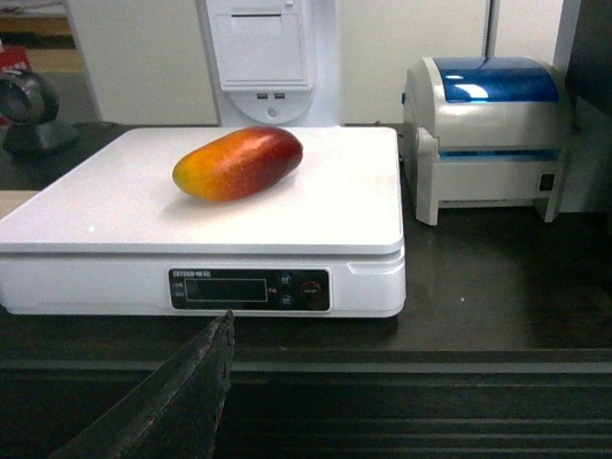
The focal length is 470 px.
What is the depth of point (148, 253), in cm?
37.0
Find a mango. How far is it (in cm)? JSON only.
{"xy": [238, 162], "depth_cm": 40.2}
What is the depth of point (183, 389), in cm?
7.8
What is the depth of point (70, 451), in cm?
6.7
